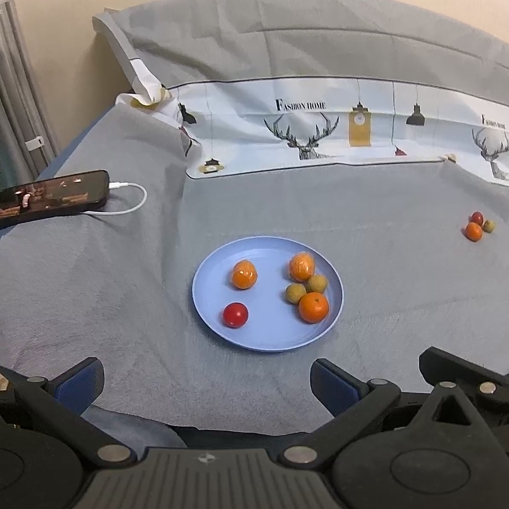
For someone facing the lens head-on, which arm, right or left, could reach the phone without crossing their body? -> right
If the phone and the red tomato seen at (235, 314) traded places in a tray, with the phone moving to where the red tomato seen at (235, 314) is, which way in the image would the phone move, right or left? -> right
